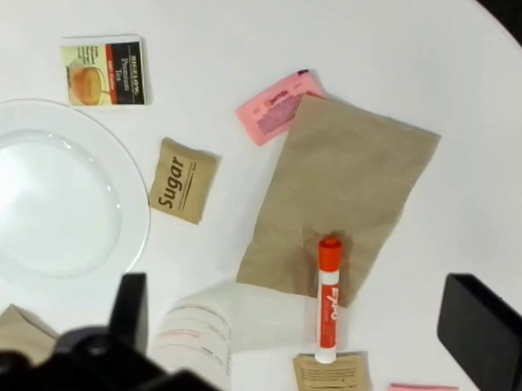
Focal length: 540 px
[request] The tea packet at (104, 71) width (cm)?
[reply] 6.3 cm
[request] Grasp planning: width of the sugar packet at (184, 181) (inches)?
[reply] 1.8 in
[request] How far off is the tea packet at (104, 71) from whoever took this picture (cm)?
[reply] 41.7 cm
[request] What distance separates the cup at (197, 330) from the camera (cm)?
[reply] 44.6 cm
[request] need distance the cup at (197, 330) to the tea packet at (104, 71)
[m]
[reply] 0.218 m
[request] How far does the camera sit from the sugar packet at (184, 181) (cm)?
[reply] 44.4 cm
